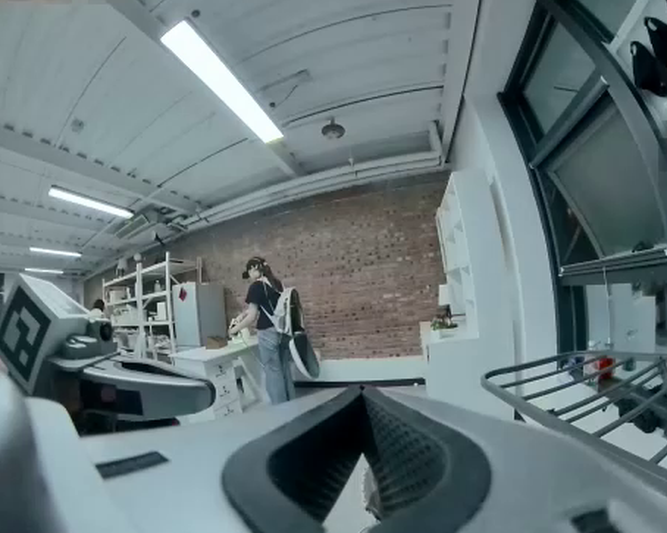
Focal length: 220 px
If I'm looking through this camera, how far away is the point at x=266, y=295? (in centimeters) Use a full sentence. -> The point at x=266, y=295 has a depth from the camera of 203.5 cm.
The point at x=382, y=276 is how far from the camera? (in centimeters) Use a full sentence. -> The estimated depth of the point at x=382, y=276 from the camera is 252.9 cm.
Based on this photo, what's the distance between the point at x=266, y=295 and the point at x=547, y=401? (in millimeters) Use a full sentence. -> The Euclidean distance from the point at x=266, y=295 to the point at x=547, y=401 measures 2282 mm.
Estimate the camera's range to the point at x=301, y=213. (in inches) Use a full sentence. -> The estimated depth of the point at x=301, y=213 from the camera is 116.6 in.
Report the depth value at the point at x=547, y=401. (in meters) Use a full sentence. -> Relative to the camera, the point at x=547, y=401 sits at a depth of 0.807 m.
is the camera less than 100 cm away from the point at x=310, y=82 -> no
